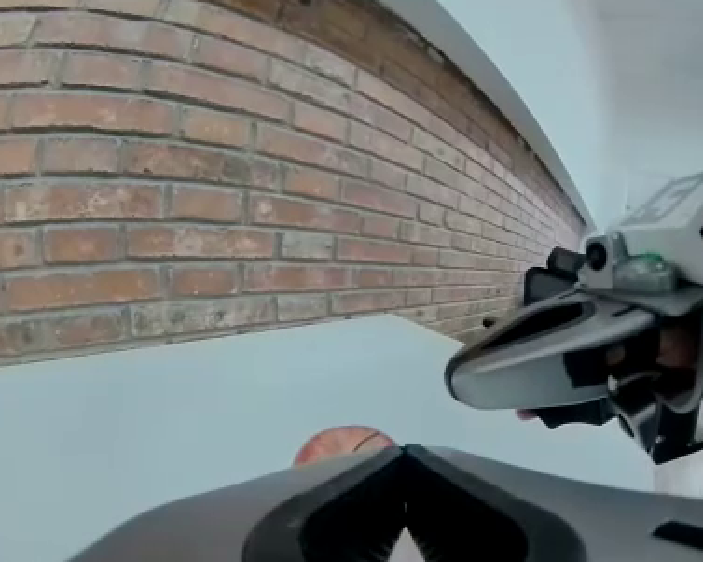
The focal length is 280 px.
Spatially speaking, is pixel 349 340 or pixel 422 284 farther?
pixel 422 284

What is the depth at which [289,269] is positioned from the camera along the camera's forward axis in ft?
1.733

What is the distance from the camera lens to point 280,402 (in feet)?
1.038

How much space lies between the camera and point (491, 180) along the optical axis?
2.971ft

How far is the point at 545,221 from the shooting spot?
1392 millimetres

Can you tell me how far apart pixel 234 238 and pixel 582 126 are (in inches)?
68.95

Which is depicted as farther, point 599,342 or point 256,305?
point 256,305

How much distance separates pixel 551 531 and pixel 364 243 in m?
0.602

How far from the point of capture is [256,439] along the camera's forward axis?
0.821 feet

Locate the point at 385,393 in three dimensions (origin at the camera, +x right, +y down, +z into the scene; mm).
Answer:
(42, 150, 355)

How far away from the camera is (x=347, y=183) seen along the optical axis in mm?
566

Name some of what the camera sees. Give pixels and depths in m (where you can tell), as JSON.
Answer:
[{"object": "apple", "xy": [342, 445], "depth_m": 0.151}, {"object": "brick wall", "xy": [146, 200]}]

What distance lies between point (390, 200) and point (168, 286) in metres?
0.474

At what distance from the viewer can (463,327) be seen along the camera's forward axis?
3.264ft

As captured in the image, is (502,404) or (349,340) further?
(349,340)

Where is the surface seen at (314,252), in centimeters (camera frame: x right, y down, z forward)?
(-7.2, -5.4, 55.2)

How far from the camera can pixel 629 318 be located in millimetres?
85

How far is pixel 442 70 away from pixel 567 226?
1.838 m
